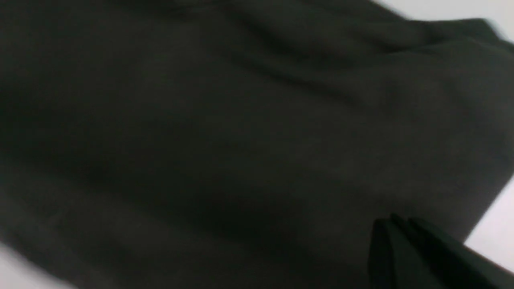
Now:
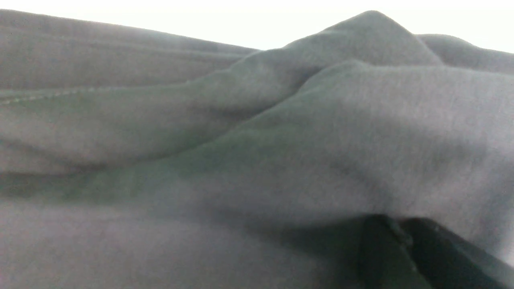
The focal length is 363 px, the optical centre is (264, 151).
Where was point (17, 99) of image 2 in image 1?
out of view
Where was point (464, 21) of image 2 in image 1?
out of view
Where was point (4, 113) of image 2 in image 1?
out of view
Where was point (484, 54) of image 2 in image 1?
out of view
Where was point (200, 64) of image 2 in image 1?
out of view
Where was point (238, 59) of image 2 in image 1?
out of view
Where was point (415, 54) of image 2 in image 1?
out of view
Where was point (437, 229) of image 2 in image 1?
on the gripper
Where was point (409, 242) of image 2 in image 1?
on the gripper
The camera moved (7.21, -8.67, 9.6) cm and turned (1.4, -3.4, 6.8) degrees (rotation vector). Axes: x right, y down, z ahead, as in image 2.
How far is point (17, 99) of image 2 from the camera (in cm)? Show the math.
Match in image 1: out of view, so can't triangulate
Depth by eye ~ 12.7 cm
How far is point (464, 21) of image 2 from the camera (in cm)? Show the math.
Match in image 1: out of view, so can't triangulate
Depth by eye ~ 12.1 cm
